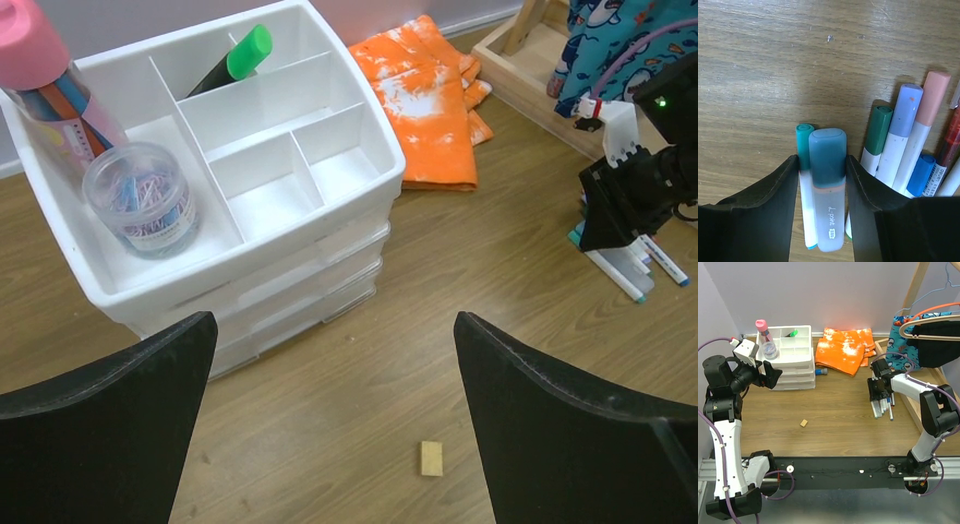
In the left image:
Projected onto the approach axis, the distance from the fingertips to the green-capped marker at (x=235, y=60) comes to 22 centimeters.
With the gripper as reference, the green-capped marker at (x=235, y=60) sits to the left.
